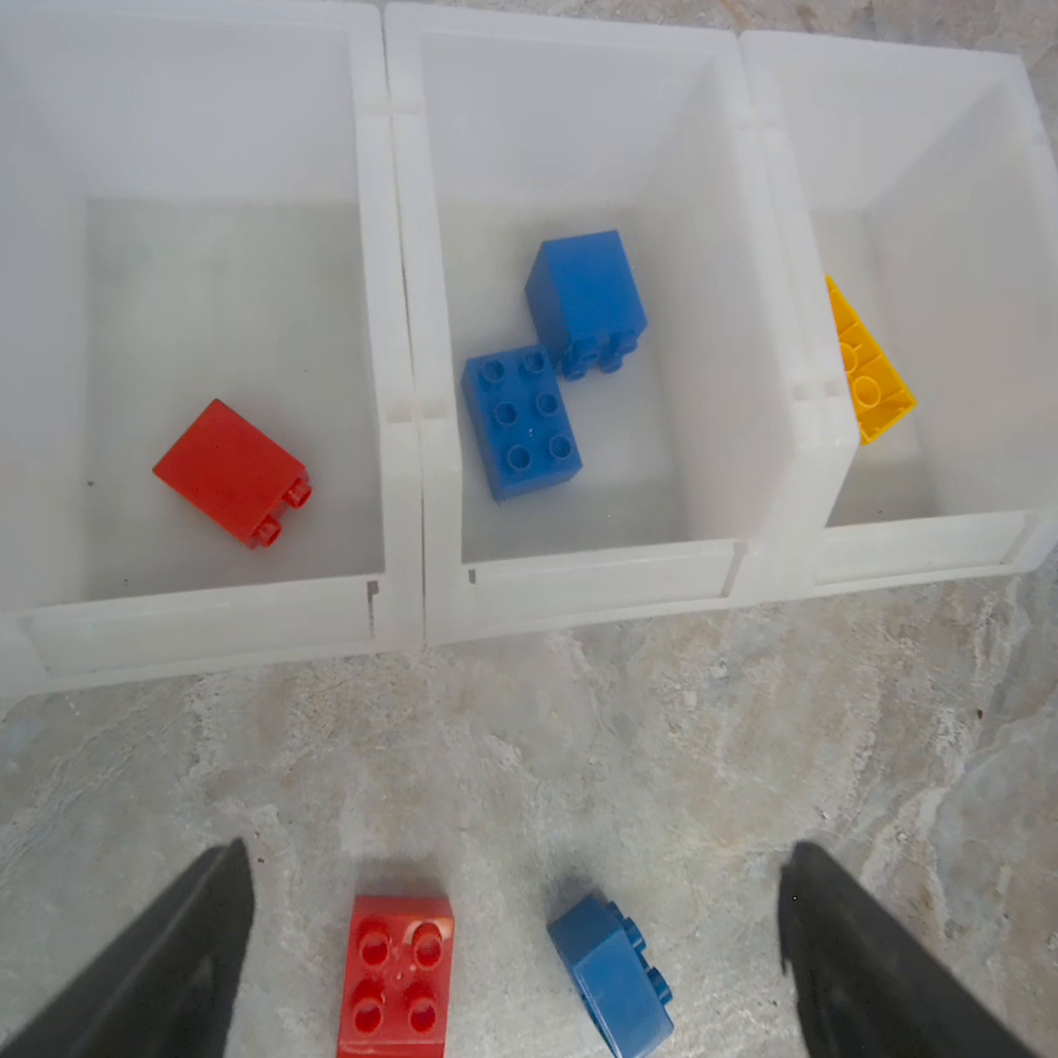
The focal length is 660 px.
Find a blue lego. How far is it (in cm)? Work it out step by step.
Location: (611, 983)
Endpoints: (581, 997), (647, 962)
Size in the image = √((647 - 581)² + (997 - 962)²) = 75 px
Physical size ≈ 2.2 cm
Distance = focal length · physical size / size in the image = 660 · 2.2 / 75 = 19.4 cm
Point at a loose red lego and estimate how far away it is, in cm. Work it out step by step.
Location: (397, 978)
Endpoints: (344, 982), (450, 991)
Size in the image = √((450 - 344)² + (991 - 982)²) = 106 px
Physical size ≈ 3.2 cm
Distance = focal length · physical size / size in the image = 660 · 3.2 / 106 = 19.9 cm
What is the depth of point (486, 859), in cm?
22.9
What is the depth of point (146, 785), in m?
0.21
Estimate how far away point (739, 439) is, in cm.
22.6
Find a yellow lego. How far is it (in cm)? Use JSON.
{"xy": [866, 376], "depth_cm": 28.3}
